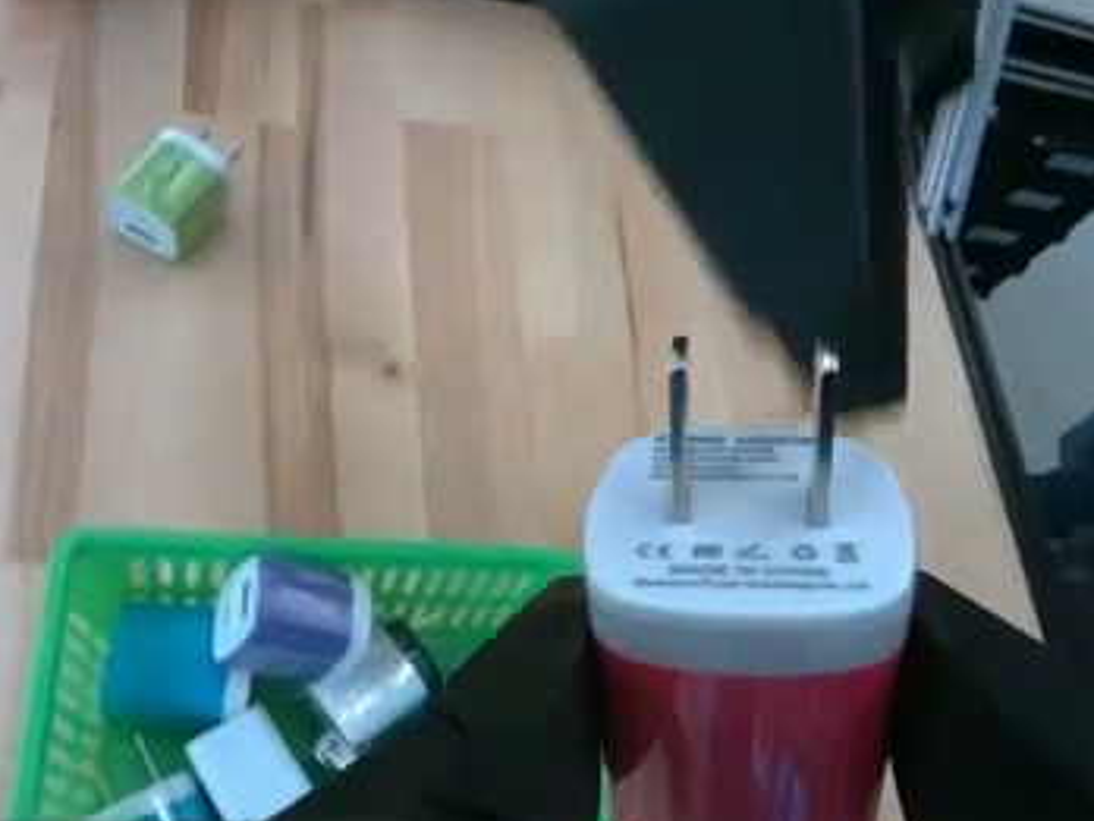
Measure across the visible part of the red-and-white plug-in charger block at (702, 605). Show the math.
Actual span ≈ 2.7 cm
Endpoints: (588, 587), (905, 639)
Span in the image = √((905 - 588)² + (639 - 587)²) = 321 px
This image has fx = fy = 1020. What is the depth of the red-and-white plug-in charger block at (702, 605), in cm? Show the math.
Depth = focal length × actual span / span in the image = 1020 × 2.7 / 321 = 8.6 cm
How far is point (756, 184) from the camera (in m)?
0.09
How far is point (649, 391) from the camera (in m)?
0.43
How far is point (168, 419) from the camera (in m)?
0.35
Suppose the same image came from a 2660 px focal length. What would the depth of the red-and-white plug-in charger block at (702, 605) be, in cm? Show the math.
Depth = focal length × actual span / span in the image = 2660 × 2.7 / 321 = 22.4 cm
